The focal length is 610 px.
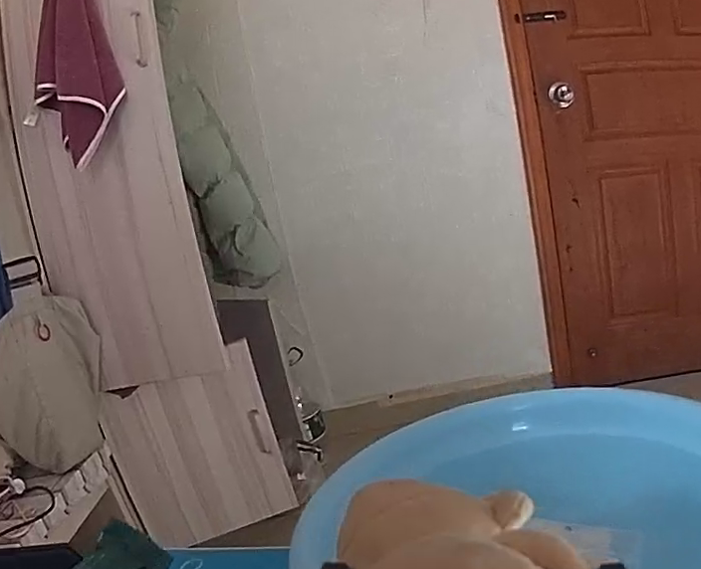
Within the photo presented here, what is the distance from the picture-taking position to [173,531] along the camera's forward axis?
1205mm

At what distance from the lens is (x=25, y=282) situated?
3.243 ft

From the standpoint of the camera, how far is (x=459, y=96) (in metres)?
1.583

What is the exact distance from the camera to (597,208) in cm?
160.1

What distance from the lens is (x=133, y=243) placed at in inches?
39.90

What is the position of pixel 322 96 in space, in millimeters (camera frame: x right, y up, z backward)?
(-92, 515, -1625)

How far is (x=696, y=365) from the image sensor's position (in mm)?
1657

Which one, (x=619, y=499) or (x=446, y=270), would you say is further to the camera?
(x=446, y=270)

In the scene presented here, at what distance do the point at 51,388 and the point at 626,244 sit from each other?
1478 millimetres

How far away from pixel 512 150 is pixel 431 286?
0.444 m

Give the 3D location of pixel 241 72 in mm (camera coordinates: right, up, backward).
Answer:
(-319, 598, -1625)

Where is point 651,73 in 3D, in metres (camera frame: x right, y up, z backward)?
(0.789, 0.630, -1.489)

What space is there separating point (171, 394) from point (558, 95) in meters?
1.216

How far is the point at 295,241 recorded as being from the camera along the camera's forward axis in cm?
172.8

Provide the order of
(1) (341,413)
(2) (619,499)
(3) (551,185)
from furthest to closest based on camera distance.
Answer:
(1) (341,413) > (3) (551,185) > (2) (619,499)

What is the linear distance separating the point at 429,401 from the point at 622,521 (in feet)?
4.844

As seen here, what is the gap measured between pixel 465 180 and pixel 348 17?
56.4 cm

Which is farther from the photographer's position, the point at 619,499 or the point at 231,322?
the point at 231,322

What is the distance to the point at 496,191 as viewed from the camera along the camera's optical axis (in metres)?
1.632

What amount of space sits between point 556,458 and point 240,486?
3.280 feet

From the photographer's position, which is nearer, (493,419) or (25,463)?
(493,419)

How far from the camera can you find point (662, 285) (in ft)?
5.318

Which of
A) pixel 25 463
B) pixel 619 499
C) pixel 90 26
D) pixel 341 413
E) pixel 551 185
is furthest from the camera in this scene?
pixel 341 413
